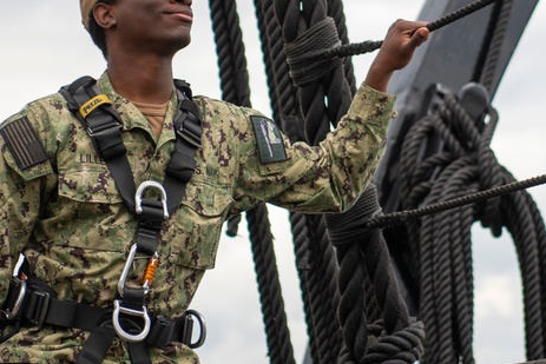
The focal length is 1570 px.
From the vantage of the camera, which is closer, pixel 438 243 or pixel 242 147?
pixel 242 147

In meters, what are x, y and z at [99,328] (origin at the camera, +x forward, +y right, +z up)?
(2.75, -0.30, -0.25)

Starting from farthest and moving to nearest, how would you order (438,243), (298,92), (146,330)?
(438,243)
(298,92)
(146,330)

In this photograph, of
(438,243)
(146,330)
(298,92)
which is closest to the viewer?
(146,330)

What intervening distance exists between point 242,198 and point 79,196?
0.41 metres

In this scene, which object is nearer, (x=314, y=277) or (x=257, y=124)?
(x=257, y=124)

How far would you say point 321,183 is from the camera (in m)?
3.06

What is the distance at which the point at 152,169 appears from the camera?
2.87 m

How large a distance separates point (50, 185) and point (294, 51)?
859 mm

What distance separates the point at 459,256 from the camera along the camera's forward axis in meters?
4.42

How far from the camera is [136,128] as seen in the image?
2.89 metres

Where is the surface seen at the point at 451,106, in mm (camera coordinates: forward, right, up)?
(4692, 535, 227)

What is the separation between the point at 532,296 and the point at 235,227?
42.1 inches

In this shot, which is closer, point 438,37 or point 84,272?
point 84,272

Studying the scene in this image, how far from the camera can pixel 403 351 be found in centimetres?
330

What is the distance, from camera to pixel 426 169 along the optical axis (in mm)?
4626

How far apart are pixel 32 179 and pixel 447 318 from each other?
1.87 m

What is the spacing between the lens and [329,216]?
11.3ft

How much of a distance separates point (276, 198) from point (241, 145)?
0.46 ft

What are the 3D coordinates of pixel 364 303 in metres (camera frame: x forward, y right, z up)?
(3.44, 0.20, -0.27)

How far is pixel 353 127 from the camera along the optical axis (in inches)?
119

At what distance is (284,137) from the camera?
3.11 metres

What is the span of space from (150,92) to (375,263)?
0.72m
